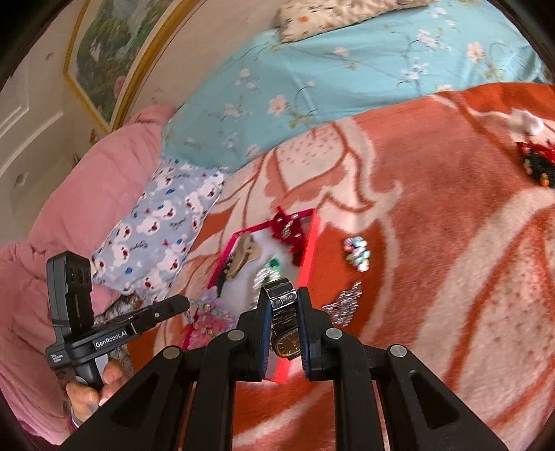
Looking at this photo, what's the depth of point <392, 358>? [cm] around 6.0cm
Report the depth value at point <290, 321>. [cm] around 11.8cm
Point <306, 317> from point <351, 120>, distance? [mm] around 469mm
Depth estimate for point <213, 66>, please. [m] around 0.632m
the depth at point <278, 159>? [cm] around 56.8cm
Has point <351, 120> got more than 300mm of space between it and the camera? yes
